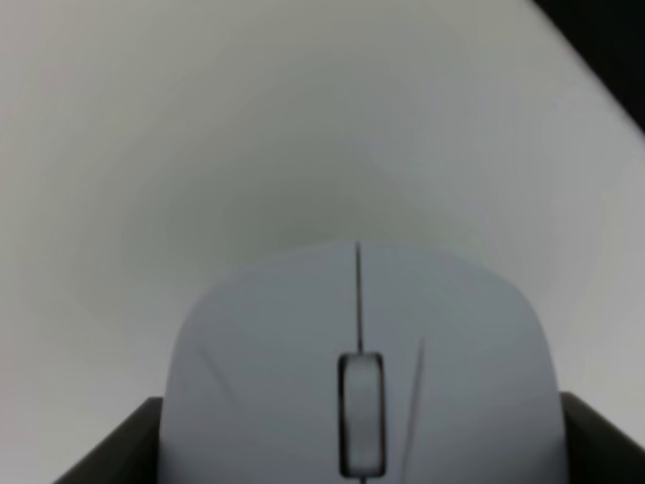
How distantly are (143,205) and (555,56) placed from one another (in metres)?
0.089

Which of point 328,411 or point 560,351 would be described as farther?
point 560,351

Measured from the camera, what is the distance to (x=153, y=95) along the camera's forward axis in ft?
0.460

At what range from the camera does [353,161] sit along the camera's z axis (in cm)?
14.3

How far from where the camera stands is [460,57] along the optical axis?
0.447 feet

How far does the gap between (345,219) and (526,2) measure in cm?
5.6

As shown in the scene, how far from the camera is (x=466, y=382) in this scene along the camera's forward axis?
3.76 inches

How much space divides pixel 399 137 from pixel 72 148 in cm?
6.7

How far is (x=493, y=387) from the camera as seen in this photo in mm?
96

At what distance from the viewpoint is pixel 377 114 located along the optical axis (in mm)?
140

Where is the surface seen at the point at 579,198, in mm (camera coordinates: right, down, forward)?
(53, -9, 143)

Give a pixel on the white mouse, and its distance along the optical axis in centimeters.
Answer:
[360,396], 9.5 centimeters

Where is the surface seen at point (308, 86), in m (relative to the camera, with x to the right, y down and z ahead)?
(-0.003, -0.031, 0.140)

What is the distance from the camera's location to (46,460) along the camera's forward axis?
16.1 cm

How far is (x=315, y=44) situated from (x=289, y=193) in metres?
0.030

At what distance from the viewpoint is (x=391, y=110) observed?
14.0cm

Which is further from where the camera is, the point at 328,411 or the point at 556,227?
the point at 556,227
